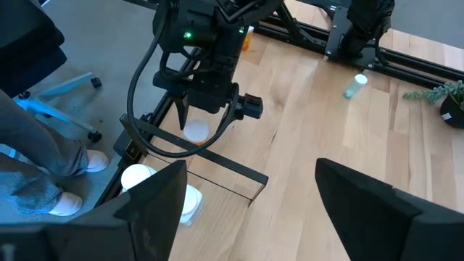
**Question:** right shift needed to reach the white cap at (196, 130)?
**Answer:** No.

**Question:** Would a 0.22 m advance of the TCP along its approach vector fall short of the white cap at (196, 130)?
**Answer:** Yes.

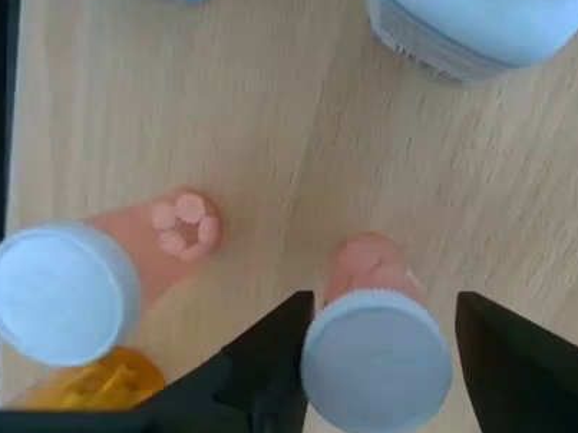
**Question:** right shift needed to reach the white cap at (62, 283)?
**Answer:** No.

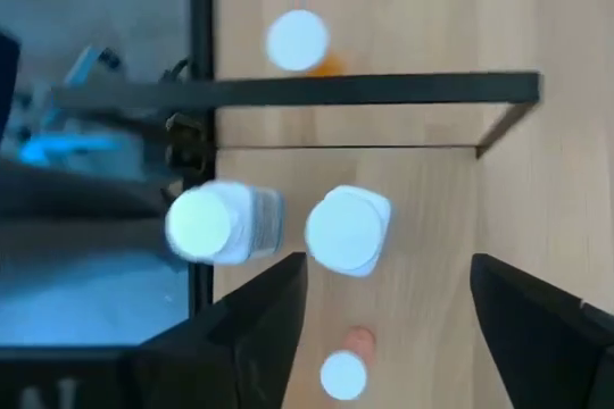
**Question:** right shift needed to reach the white cap at (298, 38)?
**Answer:** No.

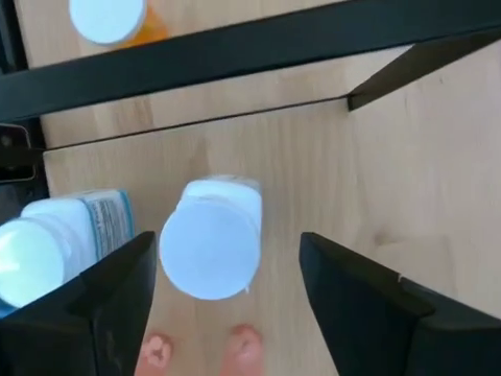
**Question:** right shift needed to reach the white cap at (106, 20)?
**Answer:** No.

